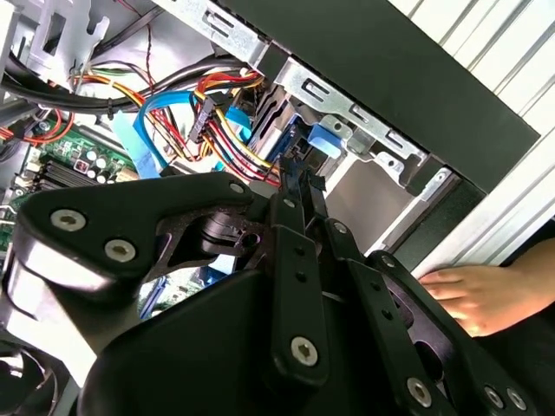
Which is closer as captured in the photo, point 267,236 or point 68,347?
point 68,347

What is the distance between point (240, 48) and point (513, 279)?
0.443 m

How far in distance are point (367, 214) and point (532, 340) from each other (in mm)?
425

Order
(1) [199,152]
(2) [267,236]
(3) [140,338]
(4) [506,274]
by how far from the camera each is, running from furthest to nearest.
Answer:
(4) [506,274]
(1) [199,152]
(2) [267,236]
(3) [140,338]

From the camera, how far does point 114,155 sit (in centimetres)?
30.9

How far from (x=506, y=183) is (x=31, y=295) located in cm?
43.6

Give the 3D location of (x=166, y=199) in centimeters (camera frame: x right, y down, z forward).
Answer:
(-2.8, -0.2, 8.9)

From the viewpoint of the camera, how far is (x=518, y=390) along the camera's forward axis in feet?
0.276

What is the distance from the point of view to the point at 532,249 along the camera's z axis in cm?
44.2

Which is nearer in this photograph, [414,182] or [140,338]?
[140,338]

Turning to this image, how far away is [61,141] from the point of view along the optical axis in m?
0.298

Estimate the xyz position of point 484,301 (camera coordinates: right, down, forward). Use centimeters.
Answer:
(24.6, 11.2, 40.1)

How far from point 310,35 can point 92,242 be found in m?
0.112

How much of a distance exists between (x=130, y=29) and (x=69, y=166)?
5.23 inches

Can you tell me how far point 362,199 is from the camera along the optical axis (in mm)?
263

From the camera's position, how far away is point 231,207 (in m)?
0.105

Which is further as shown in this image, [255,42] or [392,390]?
[255,42]

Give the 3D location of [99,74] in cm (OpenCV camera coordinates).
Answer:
(-14.1, -10.5, 27.0)

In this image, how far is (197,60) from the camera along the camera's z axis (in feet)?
0.941

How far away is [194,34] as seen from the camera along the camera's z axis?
0.913 ft

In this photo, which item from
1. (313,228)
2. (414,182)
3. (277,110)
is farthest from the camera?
(277,110)

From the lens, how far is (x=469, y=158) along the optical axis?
16.4 cm

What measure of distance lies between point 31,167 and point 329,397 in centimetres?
31.6
